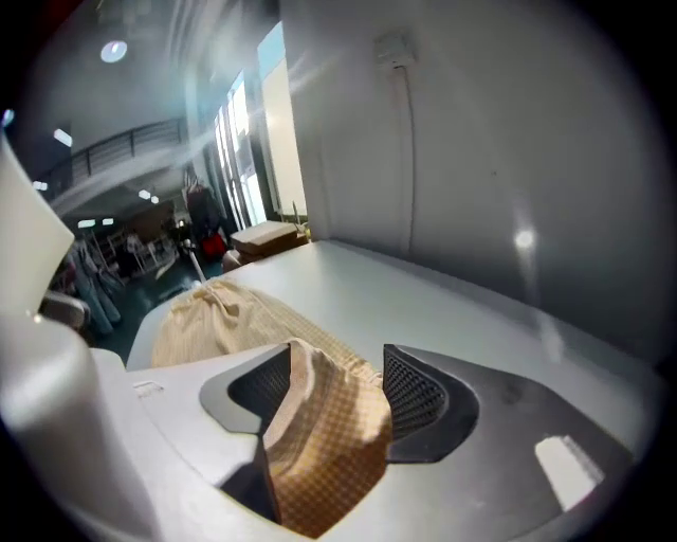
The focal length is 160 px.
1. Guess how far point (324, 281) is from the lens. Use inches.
12.6 in
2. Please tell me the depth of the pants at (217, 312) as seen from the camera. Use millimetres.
232 mm
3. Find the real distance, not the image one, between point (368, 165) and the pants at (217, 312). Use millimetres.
469 mm
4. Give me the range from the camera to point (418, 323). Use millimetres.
200 mm
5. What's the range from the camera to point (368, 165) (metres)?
0.369 m
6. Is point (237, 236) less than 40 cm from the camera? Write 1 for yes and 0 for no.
0
